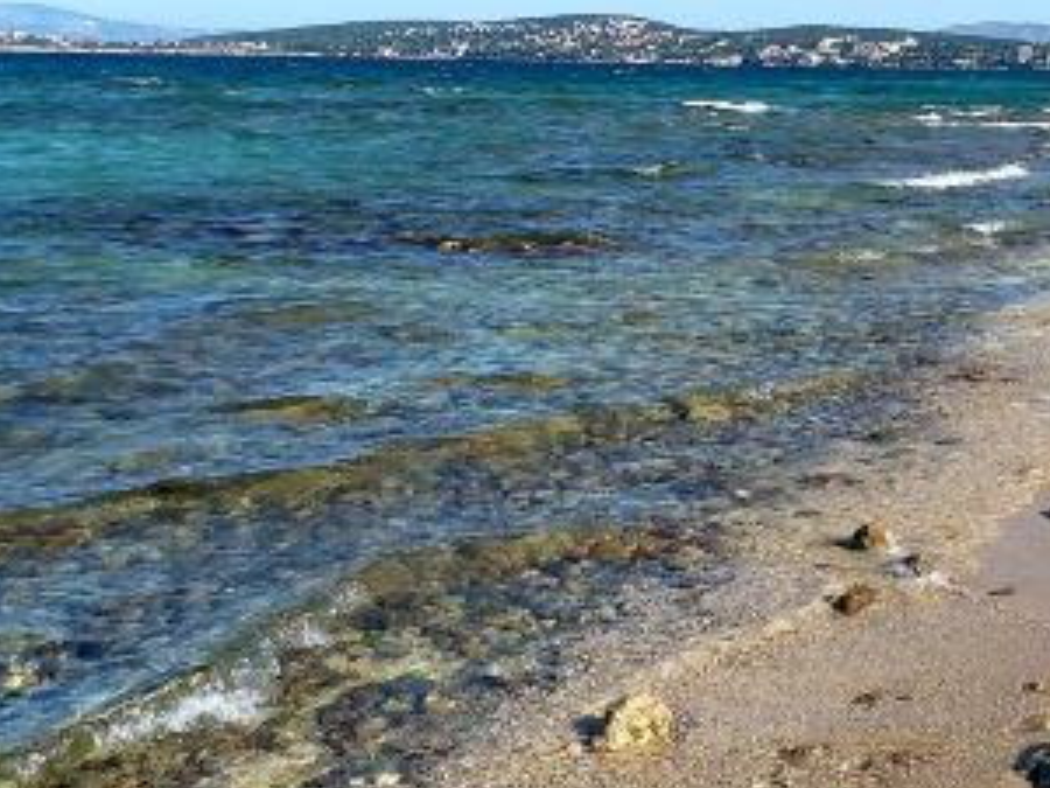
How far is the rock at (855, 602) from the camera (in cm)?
1126.6
